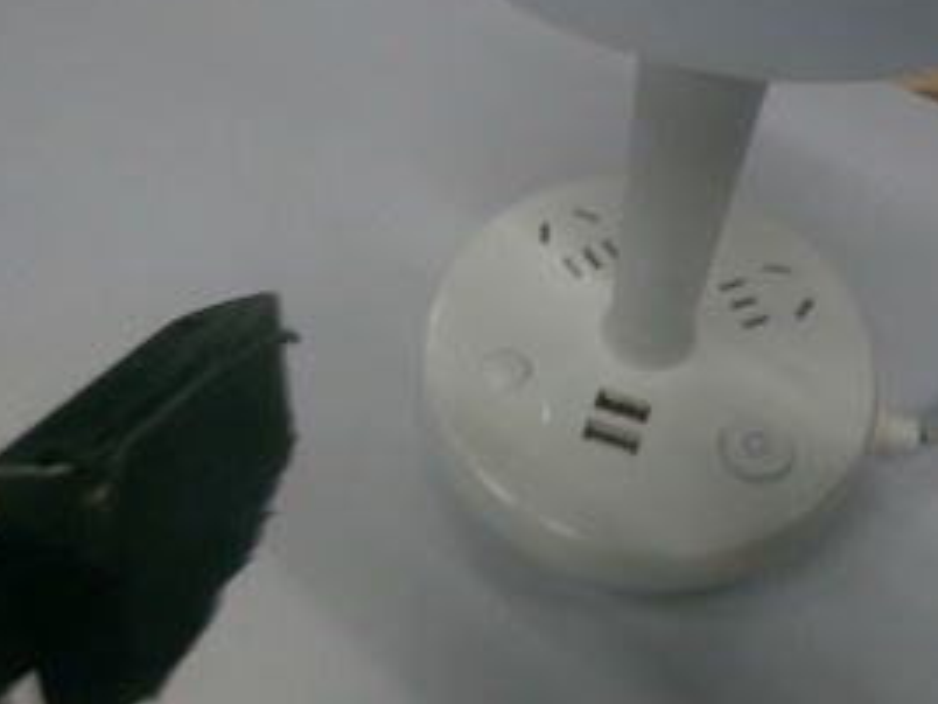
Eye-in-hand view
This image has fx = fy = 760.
Prompt: If the arm reached for the image centre instead of the lamp, which way would it need to shift to reach the lamp, left or right?
Response: right

Prompt: Does a rightward nudge carry the round button at pixel <757, 446> toward the centre or away from the centre of the image?
Response: away from the centre

